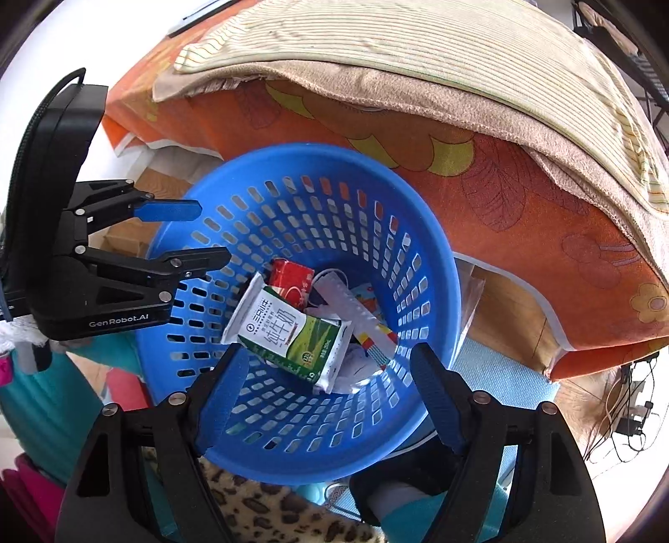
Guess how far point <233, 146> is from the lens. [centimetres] 28.2cm
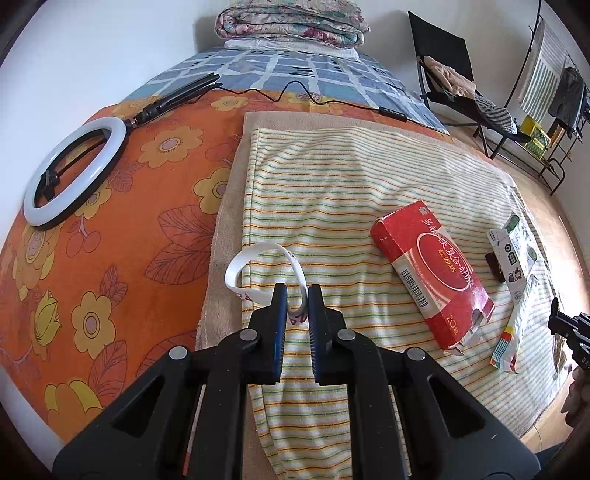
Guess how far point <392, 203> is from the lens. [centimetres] 22.8cm
